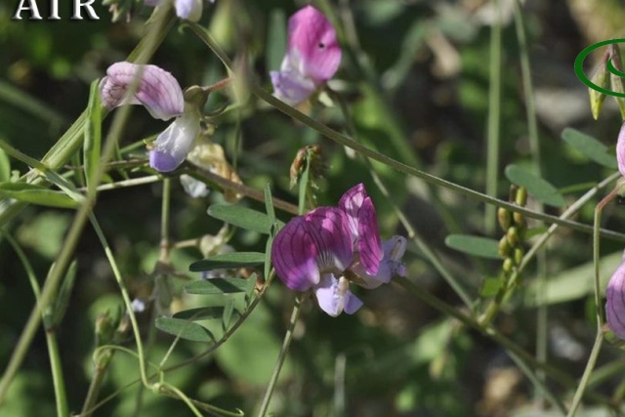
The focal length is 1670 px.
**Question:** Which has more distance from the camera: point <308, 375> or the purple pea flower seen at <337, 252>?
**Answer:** point <308, 375>

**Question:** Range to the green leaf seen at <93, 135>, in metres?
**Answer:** 0.276 metres

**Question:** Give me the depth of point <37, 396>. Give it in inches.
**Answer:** 15.6 inches

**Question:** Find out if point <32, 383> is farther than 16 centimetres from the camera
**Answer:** yes

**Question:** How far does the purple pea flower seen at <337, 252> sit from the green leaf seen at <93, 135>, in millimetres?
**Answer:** 45 millimetres

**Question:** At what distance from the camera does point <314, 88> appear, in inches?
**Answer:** 12.7 inches

